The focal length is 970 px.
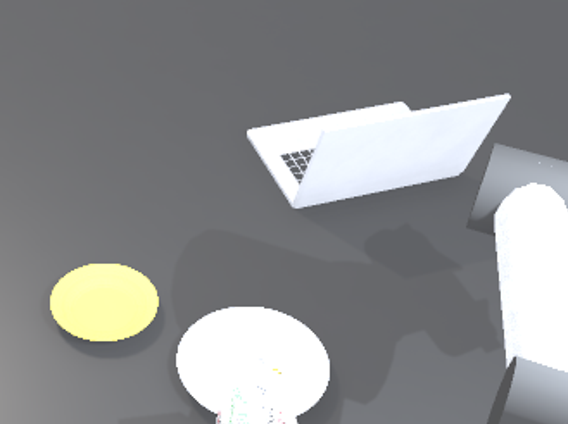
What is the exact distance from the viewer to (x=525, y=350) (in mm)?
735

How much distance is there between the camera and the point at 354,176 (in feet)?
5.44

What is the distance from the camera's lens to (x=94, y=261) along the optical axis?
152.4 cm

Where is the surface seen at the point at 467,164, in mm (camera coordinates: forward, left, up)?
(1770, -314, 80)

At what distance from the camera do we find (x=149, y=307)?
1.44m

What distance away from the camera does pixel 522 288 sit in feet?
2.62

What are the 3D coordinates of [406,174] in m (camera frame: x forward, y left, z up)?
(1.719, -0.206, 0.061)

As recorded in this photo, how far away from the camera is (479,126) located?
1672 millimetres

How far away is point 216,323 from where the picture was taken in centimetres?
143.1

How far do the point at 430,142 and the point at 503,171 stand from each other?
2.410ft

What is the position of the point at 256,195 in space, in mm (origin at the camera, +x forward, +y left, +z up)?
(1691, 48, 28)

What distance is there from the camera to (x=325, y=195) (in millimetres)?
1674

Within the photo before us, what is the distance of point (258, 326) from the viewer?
144.5 centimetres
